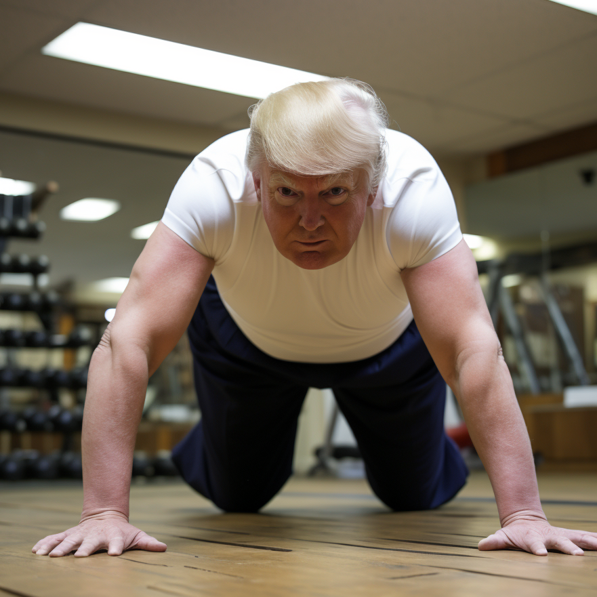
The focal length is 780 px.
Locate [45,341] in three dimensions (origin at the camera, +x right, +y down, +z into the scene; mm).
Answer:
(-1214, 205, 3745)

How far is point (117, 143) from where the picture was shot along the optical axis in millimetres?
4092

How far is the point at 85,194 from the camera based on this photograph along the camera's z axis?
4.24m

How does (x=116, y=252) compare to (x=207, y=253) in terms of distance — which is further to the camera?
(x=116, y=252)

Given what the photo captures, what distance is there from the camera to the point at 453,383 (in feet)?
3.81

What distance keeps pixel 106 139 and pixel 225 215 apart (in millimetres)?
3081

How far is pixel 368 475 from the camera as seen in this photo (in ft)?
6.00

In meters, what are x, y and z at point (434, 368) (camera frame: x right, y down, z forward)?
(0.29, 0.15, 1.63)

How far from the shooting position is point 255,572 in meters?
0.85

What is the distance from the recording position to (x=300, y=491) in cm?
301

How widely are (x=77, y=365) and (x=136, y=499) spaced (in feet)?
6.30

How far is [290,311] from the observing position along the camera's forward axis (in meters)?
1.37

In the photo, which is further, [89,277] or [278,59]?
[89,277]

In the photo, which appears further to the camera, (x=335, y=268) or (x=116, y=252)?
(x=116, y=252)

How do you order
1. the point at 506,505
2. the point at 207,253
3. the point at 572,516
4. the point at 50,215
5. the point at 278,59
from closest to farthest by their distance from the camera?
the point at 506,505 < the point at 207,253 < the point at 572,516 < the point at 278,59 < the point at 50,215

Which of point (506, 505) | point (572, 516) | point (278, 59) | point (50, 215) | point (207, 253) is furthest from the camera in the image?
point (50, 215)

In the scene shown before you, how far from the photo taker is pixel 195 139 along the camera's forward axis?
14.1 ft

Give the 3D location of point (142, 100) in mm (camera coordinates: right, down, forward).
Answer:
(-773, -982, 3891)

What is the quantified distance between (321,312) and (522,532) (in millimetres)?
527

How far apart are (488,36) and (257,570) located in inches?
112

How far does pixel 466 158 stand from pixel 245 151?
3951 millimetres

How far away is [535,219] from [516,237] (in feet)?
0.54

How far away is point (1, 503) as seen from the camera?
237 cm
